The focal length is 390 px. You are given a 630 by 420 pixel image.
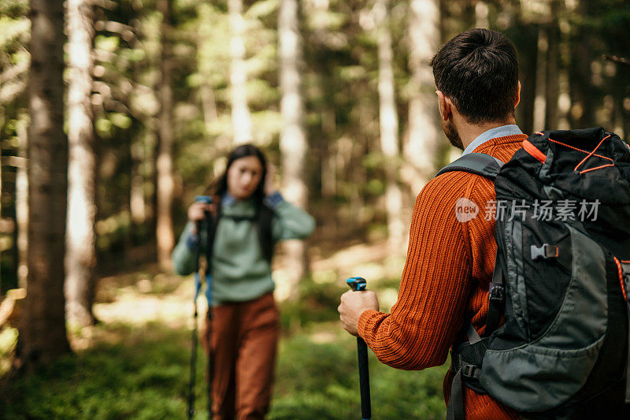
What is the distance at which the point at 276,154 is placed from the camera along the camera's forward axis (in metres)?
20.7

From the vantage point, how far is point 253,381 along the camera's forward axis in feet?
11.3

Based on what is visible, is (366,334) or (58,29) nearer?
(366,334)

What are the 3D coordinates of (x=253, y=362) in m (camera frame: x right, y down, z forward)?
(-0.56, 1.38, 3.53)

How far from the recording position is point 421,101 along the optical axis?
27.1 feet

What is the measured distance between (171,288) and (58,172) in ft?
27.0

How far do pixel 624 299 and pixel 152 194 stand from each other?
22.5m

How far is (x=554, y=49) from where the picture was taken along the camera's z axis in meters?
9.76

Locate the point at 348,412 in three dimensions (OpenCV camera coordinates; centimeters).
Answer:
(38, 231, 446)

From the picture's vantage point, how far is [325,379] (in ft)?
18.8

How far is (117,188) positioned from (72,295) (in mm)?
14972

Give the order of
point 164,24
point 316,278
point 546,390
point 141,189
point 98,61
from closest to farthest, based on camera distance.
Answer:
point 546,390 < point 98,61 < point 316,278 < point 164,24 < point 141,189

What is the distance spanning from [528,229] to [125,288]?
13.3 metres

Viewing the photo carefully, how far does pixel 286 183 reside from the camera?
31.6 ft

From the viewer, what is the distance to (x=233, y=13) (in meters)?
13.4

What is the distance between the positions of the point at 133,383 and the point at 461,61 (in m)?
5.70

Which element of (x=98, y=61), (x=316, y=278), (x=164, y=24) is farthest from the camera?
(x=164, y=24)

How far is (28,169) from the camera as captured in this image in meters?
5.14

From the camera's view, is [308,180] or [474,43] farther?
[308,180]

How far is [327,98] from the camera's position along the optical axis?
17.1 meters

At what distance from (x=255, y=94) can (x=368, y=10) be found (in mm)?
6306

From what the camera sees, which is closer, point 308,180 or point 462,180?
point 462,180

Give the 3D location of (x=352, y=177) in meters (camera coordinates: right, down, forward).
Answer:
(2.72, -2.35, 28.41)
